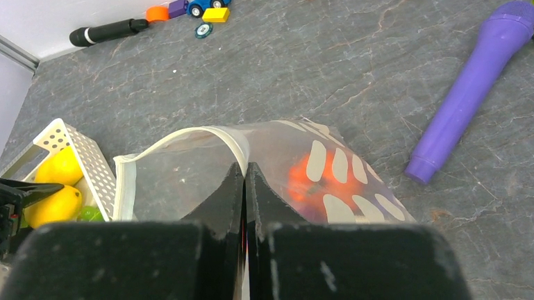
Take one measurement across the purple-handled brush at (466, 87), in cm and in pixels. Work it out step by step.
Real size ≈ 23.2 cm
Endpoints: (407, 174), (527, 1)
Size in pixels = √((527 − 407)² + (174 − 1)²) = 211 px
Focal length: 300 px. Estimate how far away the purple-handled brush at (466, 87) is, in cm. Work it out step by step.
Distance = focal length × real size ÷ size in pixels = 300 × 23.2 ÷ 211 = 33.0 cm
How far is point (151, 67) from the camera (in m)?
0.60
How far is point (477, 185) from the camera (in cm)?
31.1
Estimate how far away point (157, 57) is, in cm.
60.7
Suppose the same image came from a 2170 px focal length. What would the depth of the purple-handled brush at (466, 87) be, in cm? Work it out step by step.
Distance = focal length × real size ÷ size in pixels = 2170 × 23.2 ÷ 211 = 238.6 cm
